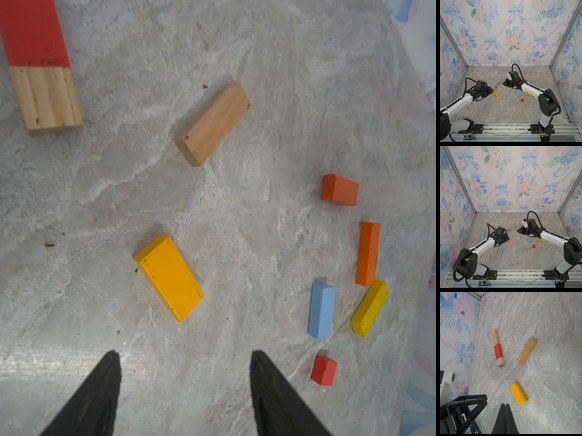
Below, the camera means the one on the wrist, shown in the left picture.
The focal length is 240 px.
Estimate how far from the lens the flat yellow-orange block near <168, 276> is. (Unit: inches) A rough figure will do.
7
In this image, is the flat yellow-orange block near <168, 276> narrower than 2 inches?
yes
